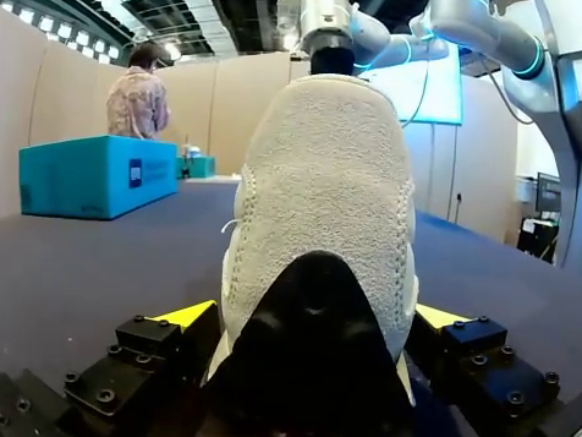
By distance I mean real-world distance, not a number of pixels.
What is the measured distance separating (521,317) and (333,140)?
0.674 feet

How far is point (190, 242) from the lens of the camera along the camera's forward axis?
29.9 cm

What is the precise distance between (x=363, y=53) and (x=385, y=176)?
540 millimetres

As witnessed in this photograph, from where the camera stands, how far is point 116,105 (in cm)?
107.9

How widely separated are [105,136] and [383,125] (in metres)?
0.432

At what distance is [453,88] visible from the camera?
1250 mm

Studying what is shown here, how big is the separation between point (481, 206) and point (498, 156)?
566 millimetres

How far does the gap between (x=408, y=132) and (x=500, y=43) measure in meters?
1.873

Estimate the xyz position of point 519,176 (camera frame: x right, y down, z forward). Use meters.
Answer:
(2.428, -0.423, 1.944)

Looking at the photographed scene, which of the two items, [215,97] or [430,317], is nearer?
[430,317]

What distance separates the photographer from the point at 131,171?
1.400ft

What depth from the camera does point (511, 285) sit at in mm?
181

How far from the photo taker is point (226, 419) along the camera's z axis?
0.043 meters

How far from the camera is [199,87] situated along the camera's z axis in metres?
2.203

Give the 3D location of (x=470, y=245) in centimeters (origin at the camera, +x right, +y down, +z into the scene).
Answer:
(26.1, 4.3, 31.3)

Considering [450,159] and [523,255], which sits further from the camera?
[450,159]

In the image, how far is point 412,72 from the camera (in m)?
1.383

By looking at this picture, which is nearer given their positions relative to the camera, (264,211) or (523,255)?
(264,211)

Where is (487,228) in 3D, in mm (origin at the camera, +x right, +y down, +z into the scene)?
(2041, 126, 2142)

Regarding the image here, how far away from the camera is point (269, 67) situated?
208.9 centimetres

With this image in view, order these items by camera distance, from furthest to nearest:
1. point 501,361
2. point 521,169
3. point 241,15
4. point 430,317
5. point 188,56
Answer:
point 188,56 → point 241,15 → point 521,169 → point 430,317 → point 501,361

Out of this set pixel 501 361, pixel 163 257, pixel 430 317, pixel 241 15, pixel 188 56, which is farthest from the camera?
pixel 188 56

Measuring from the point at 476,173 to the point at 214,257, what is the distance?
8.645ft
